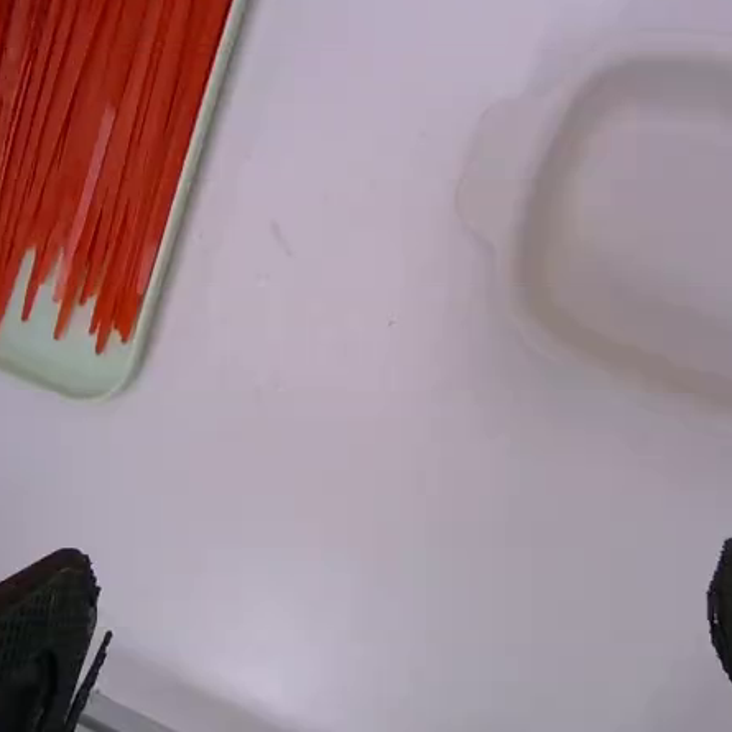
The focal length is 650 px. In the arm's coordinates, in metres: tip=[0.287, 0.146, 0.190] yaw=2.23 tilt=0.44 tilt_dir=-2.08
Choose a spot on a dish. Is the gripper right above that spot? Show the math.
Dish: pixel (729, 222)
Going straight down, the gripper lands at: (491, 392)
Gap right in the picture ≈ 0.106 m
Gap up in the picture ≈ 0.078 m
Picture right, in the arm's axes = (cos(yaw), sin(yaw)) = (cos(2.23), sin(2.23)) = (-0.612, 0.790)
Picture up, in the arm's axes = (-sin(yaw), cos(yaw)) = (-0.790, -0.612)
Move = gap right · picture right + gap up · picture up = 0.106 · (-0.612, 0.790) + 0.078 · (-0.790, -0.612) = (-0.126, 0.036) m
Goal = tip + move = (0.287, 0.146) + (-0.126, 0.036) = (0.161, 0.182) m
Distance to move = √((-0.126)² + 0.036²) = 0.131 m
Lined up (within 0.02 m)? 0.131 ≥ 0.02, so no
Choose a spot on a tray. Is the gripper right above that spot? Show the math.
Tray: pixel (71, 374)
Going straight down, the gripper lands at: (491, 392)
Gap right in the picture ≈ -0.228 m
Gap up in the picture ≈ 0.007 m
Picture right, in the arm's axes = (cos(yaw), sin(yaw)) = (cos(2.23), sin(2.23)) = (-0.612, 0.790)
Picture up, in the arm's axes = (-sin(yaw), cos(yaw)) = (-0.790, -0.612)
Move = gap right · picture right + gap up · picture up = -0.228 · (-0.612, 0.790) + 0.007 · (-0.790, -0.612) = (0.134, -0.184) m
Goal = tip + move = (0.287, 0.146) + (0.134, -0.184) = (0.421, -0.038) m
Distance to move = √(0.134² + (-0.184)²) = 0.228 m
Lined up (within 0.02 m)? 0.228 ≥ 0.02, so no
